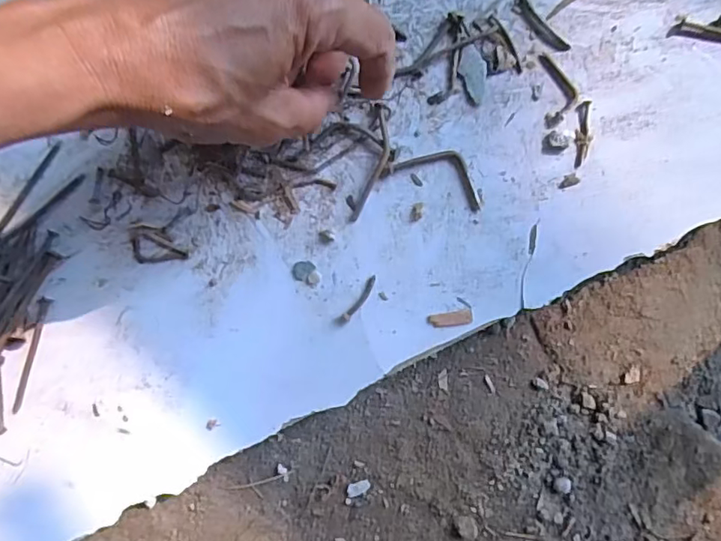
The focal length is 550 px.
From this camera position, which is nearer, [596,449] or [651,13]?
[651,13]

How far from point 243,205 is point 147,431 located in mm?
151

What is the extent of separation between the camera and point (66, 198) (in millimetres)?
332

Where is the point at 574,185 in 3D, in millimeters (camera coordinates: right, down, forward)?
(121, -48, 310)

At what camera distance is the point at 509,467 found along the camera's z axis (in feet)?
1.142

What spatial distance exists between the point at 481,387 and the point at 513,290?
72 millimetres

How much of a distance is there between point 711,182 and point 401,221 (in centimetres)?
16.8

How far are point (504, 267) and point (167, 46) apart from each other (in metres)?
0.209

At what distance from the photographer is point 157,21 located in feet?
0.654

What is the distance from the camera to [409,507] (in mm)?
351

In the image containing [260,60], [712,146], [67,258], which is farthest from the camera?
[67,258]

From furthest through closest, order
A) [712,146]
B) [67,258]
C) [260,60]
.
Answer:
[67,258]
[712,146]
[260,60]

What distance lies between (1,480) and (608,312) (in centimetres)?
39.3

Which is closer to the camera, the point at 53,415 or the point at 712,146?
the point at 712,146

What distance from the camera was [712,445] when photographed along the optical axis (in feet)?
1.104

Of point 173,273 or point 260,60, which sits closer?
point 260,60

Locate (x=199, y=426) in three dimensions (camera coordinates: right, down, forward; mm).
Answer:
(-98, 95, 334)

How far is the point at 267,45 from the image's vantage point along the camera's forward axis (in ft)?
0.703

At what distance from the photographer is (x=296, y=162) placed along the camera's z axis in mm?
326

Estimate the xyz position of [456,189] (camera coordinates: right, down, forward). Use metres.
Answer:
(0.056, -0.047, 0.319)

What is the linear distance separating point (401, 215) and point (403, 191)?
1.4 cm

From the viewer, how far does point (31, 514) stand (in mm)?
341

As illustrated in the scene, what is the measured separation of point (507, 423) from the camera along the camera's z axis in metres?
0.349
